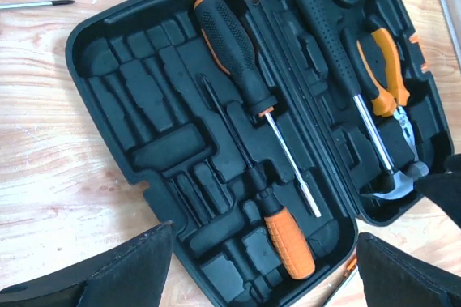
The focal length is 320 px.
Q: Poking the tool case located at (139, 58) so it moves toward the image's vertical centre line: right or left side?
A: left
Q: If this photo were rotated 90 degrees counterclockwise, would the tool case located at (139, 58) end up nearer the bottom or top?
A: bottom
